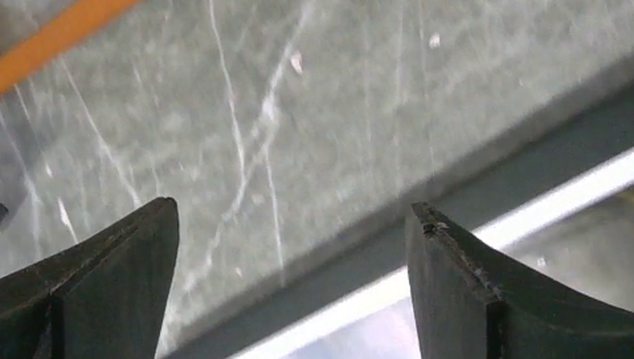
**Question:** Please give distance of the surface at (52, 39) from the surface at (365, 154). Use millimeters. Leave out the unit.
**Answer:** 251

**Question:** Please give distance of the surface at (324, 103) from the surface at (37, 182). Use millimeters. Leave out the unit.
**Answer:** 289

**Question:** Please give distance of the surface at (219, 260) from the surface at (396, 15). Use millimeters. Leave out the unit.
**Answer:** 196

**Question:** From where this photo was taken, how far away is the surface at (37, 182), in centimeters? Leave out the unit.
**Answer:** 46.5

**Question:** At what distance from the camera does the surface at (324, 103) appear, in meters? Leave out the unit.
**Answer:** 0.297

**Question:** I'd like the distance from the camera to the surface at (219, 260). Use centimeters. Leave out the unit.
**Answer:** 37.2

